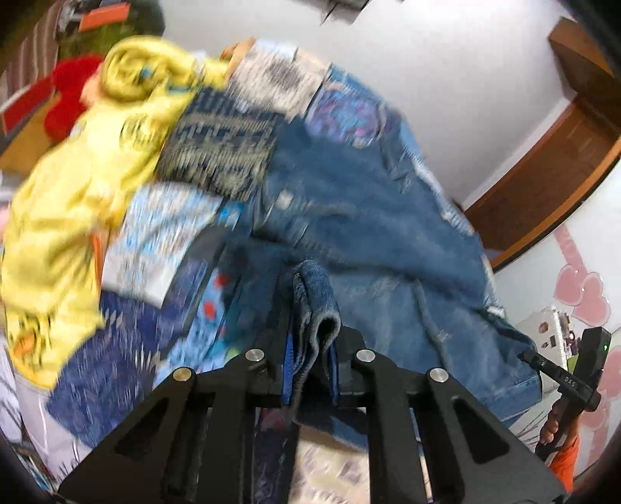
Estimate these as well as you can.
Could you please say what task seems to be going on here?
Handling or folding denim clothing

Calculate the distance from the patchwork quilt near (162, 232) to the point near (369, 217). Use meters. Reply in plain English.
Looks like 0.253 meters.

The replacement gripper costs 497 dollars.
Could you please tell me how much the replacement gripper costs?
497 dollars

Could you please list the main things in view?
There is blue denim clothing, a patchwork cover, a yellow cloth with cartoon prints, a black gripper, and a second black device held by a hand at the right.

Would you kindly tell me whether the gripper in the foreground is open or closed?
Closed on some fabric

